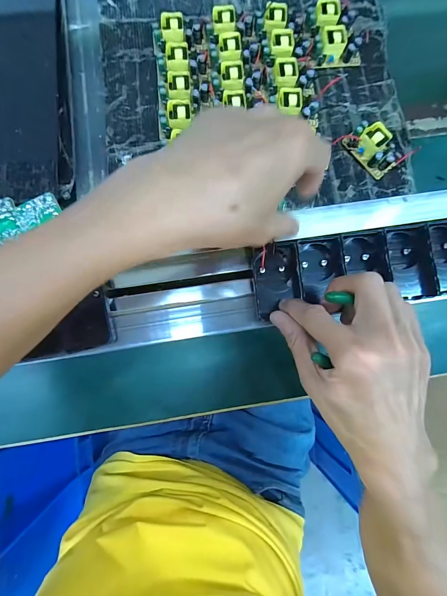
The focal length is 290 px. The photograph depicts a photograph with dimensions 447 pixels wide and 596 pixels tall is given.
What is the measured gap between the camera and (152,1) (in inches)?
14.80

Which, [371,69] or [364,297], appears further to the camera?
[371,69]

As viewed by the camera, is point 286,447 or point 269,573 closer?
point 269,573

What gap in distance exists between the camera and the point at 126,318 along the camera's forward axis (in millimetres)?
286

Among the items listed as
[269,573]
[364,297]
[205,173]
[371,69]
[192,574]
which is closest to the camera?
[205,173]

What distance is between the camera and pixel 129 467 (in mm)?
420

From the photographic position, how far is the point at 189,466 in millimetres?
408

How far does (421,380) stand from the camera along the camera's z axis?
213 mm

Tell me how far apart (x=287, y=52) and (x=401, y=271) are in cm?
28.9

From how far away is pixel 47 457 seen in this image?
0.535m

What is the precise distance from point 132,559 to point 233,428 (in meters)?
0.192

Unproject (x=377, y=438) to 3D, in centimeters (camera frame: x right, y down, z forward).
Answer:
(10.6, 9.7, 20.2)

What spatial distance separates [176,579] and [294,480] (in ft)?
0.743

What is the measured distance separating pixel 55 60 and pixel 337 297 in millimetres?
422

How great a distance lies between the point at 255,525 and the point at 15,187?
0.495 metres

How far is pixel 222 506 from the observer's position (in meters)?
0.357

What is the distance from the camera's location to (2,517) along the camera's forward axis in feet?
1.344

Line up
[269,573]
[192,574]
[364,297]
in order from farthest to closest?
[269,573] > [192,574] > [364,297]

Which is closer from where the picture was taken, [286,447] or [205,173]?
[205,173]

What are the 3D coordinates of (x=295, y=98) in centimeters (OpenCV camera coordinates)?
(8.3, -23.0, 33.7)

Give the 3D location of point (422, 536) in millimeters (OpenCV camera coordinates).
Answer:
(154, 184, 226)

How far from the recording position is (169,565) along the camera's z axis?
0.987 feet

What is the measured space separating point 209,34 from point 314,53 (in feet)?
0.428
